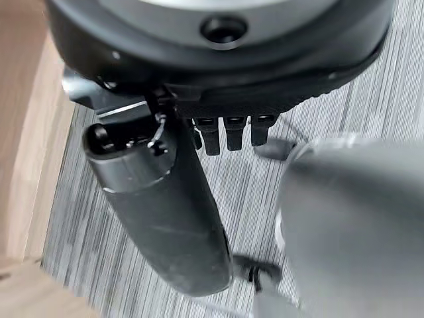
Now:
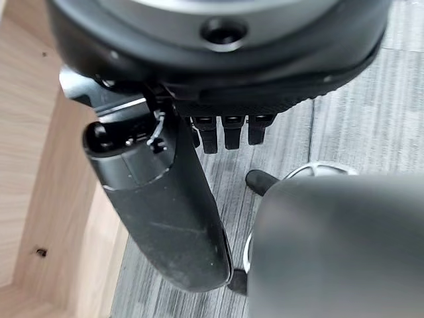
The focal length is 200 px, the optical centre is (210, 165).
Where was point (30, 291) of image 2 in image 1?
out of view
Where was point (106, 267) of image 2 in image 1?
[31, 210]
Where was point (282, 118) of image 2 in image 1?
hidden
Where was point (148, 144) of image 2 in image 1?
moved
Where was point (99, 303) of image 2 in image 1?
[27, 240]
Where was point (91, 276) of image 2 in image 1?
[19, 217]
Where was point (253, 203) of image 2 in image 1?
hidden
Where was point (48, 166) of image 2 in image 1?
out of view
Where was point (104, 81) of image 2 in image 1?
on the gripper
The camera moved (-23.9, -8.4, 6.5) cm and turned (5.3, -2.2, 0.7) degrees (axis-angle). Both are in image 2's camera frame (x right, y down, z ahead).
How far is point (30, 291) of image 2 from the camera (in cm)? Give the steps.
Match in image 1: out of view, so can't triangulate
Depth ≈ 60.3 cm
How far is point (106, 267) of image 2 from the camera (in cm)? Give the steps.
Match in image 1: (31, 210)
Lens distortion: small
Without the rotation = (31, 210) rotated by (-5.3, 2.2, -0.7) degrees = (41, 230)
Parallax in x = 41 - 106 = -65 px
Pixels from centre = 41 - 210 = -169 px
Depth = (focal length * move right - pixels from centre * move ahead) / parallax = (200 * (-23.9) - (-169) * 6.5) / (-65) = (-4780 - (-1098.5)) / (-65) = -3681.5 / (-65) = 56.6 cm
